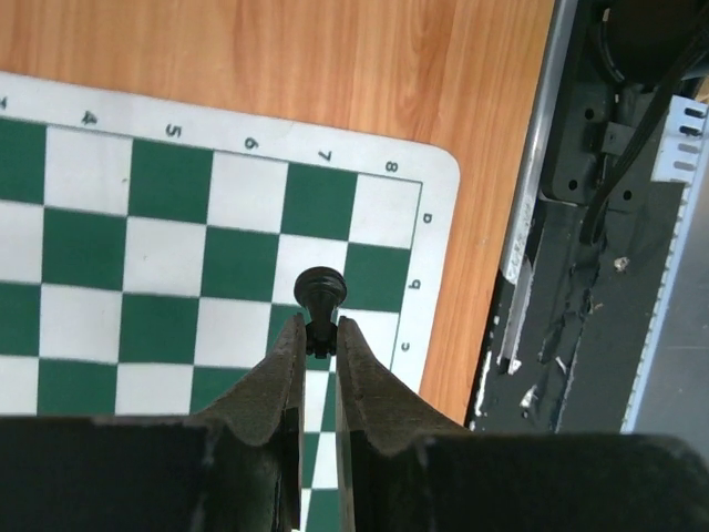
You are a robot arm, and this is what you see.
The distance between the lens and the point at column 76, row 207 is 21.6 centimeters.
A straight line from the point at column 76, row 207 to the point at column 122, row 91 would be 5.8 centimeters long.
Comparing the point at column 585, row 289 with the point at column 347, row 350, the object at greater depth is the point at column 585, row 289.
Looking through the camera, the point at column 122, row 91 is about 21.4 centimeters away.
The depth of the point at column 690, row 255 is 32.9 centimeters.
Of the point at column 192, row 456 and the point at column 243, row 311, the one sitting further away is the point at column 243, row 311.
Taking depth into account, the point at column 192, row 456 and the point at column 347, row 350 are 8.1 centimeters apart.
